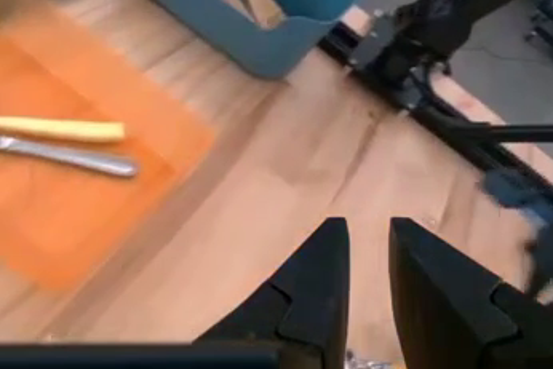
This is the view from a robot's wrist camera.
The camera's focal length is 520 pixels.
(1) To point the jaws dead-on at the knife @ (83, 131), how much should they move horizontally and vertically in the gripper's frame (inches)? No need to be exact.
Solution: left by 9 / down by 3
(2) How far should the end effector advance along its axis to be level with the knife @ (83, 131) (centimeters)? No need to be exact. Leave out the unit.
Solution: 35
